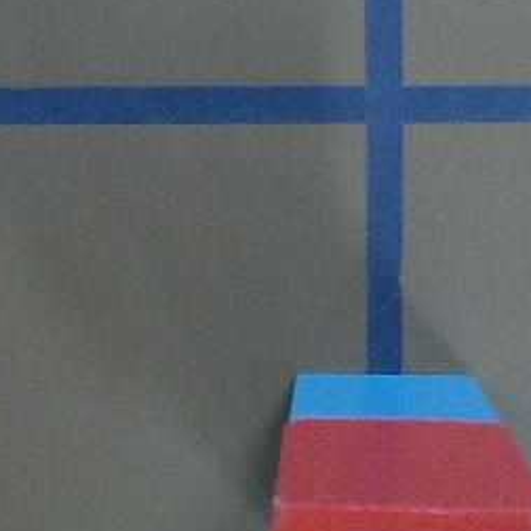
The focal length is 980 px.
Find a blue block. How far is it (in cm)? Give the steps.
Location: (327, 397)
Edges: (294, 397), (485, 399)
Apparent size = sqrt((485 - 294)^2 + (399 - 397)^2) = 191 px
True size: about 4.7 cm
Depth = focal length * true size / apparent size = 980 * 4.7 / 191 = 24.1 cm
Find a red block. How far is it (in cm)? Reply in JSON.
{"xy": [369, 487], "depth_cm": 18.2}
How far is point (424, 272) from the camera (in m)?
0.265
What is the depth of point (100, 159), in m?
0.261
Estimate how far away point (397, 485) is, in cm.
18.3
